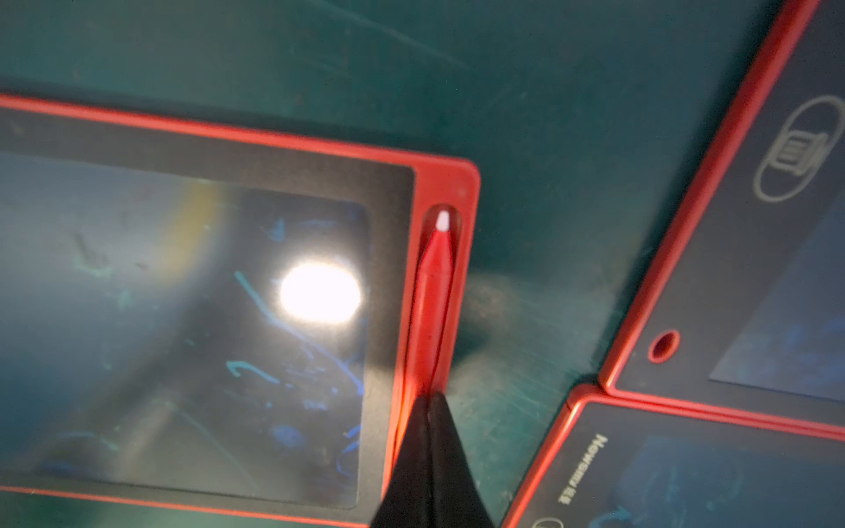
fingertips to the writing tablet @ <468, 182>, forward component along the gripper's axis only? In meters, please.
It's 0.008 m.
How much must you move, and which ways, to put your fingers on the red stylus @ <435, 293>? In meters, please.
Move 0.002 m to the left, 0.043 m up and 0.003 m forward.
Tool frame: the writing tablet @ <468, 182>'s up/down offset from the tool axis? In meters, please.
You need 0.070 m up.
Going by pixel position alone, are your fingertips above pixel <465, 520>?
Yes.
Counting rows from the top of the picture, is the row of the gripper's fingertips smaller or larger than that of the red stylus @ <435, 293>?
The row number is larger for the gripper's fingertips.
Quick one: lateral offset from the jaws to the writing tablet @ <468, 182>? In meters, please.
Around 0.006 m to the right.
